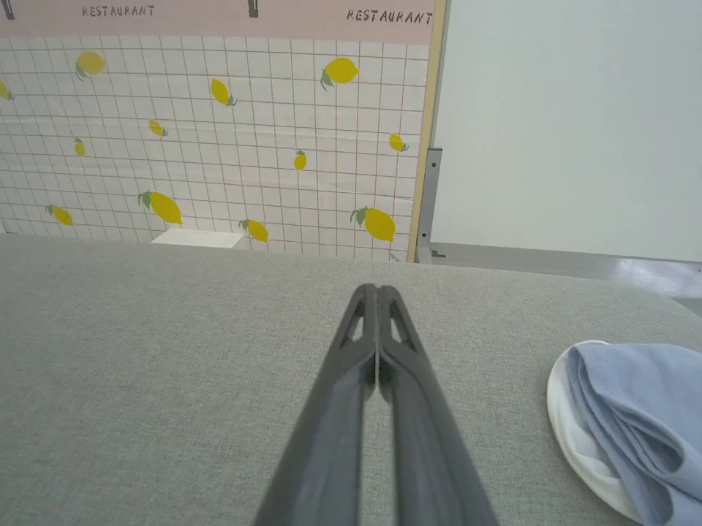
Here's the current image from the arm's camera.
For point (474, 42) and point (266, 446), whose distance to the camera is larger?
Point (474, 42).
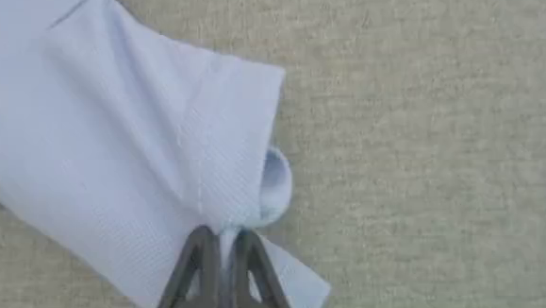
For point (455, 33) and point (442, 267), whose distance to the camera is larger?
Point (455, 33).
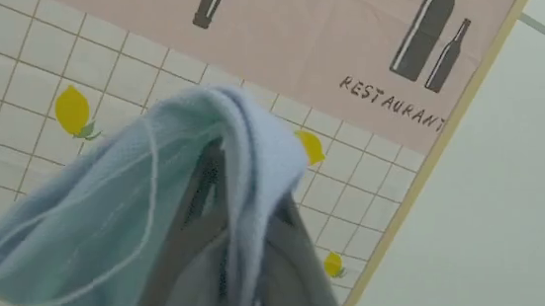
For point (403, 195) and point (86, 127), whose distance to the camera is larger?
Point (403, 195).
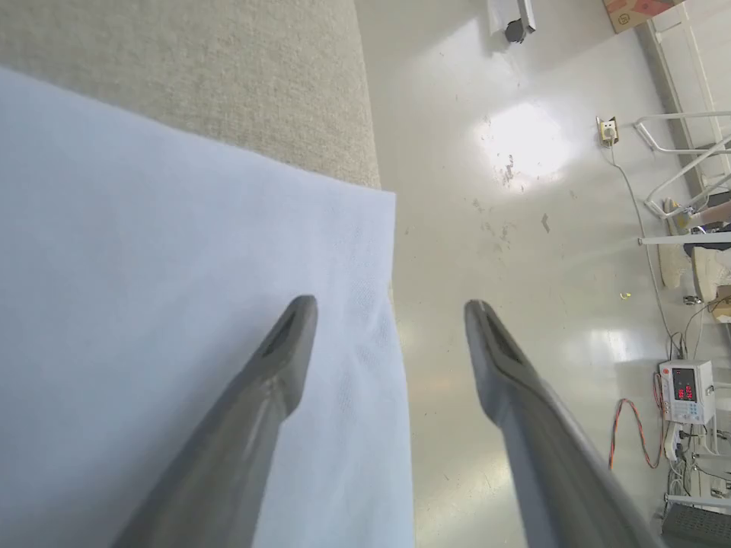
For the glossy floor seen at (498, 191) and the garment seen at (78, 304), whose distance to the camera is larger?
The glossy floor.
